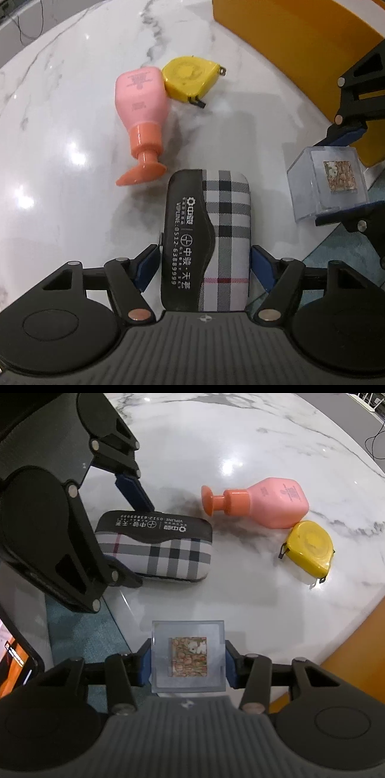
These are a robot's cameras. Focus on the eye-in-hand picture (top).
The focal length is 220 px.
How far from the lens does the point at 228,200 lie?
131 mm

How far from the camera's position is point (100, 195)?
16.2 cm

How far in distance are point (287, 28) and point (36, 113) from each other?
0.883ft

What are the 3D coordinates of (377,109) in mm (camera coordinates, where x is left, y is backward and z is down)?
(-89, -74, -42)

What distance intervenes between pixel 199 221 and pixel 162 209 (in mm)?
38

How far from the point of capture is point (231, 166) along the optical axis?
16.3cm

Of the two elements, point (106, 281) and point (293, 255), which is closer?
point (106, 281)

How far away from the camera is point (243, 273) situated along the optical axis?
0.12 metres

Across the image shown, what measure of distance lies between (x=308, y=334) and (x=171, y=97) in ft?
0.62

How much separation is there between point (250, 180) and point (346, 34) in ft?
0.44

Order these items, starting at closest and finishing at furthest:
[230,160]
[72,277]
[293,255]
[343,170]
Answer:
[72,277], [343,170], [293,255], [230,160]

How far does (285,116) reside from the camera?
0.574ft

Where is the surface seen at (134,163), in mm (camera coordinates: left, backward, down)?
(45, -169, -23)

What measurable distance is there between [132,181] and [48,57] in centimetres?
28.1

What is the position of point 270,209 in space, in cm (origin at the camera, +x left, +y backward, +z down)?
(-5.5, -15.1, 1.2)

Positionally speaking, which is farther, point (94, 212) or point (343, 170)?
point (94, 212)

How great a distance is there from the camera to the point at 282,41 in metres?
0.15

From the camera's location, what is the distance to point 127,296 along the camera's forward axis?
6.9 cm

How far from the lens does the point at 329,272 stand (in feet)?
0.24

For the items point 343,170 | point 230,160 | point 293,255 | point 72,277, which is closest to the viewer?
point 72,277

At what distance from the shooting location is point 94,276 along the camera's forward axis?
0.280 ft

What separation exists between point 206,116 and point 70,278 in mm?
154

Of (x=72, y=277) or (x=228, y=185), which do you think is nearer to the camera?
(x=72, y=277)
